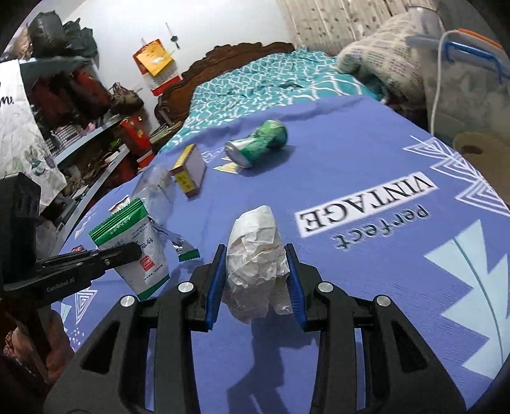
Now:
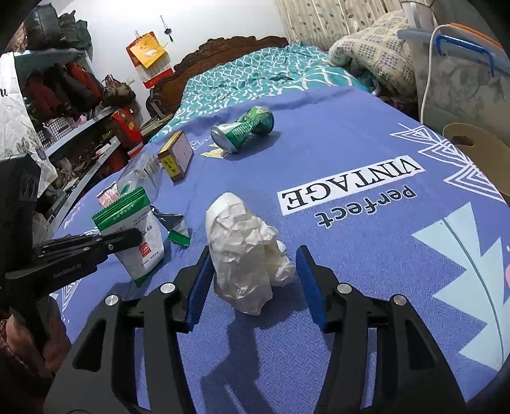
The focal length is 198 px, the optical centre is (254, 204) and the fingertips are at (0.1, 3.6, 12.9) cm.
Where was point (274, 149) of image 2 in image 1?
[288, 165]
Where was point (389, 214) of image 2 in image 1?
[403, 235]
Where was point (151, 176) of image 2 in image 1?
[165, 191]
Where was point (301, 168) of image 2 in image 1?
[316, 186]
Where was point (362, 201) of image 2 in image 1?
[378, 222]
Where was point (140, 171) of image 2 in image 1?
[153, 185]
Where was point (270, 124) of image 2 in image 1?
[284, 138]
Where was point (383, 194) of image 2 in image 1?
[398, 215]
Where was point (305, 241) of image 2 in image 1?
[324, 264]
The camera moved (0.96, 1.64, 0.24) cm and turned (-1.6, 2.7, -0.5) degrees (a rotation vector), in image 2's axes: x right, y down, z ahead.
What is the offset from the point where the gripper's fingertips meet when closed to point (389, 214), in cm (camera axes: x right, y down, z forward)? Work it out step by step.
Same point in image 1: (403, 235)
Lens distortion: too large to triangulate
Depth by eye ≈ 14.1 cm
Right of the camera ≈ 11.5 cm
Down from the camera ≈ 0.8 cm
Offset = (right, down, depth) - fingertips = (11.5, 0.8, 14.1) - (0.1, 3.6, 12.9) = (11.4, -2.8, 1.2) cm
Between the fingers? no
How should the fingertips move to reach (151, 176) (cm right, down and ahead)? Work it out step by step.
Same point in image 1: (165, 191)
Lens distortion: too large to triangulate
Depth by eye ≈ 30.4 cm
Right of the camera ≈ -17.7 cm
Down from the camera ≈ -4.9 cm
Offset = (right, down, depth) - fingertips = (-17.7, -4.9, 30.4) - (0.1, 3.6, 12.9) = (-17.8, -8.5, 17.5) cm
Between the fingers? no
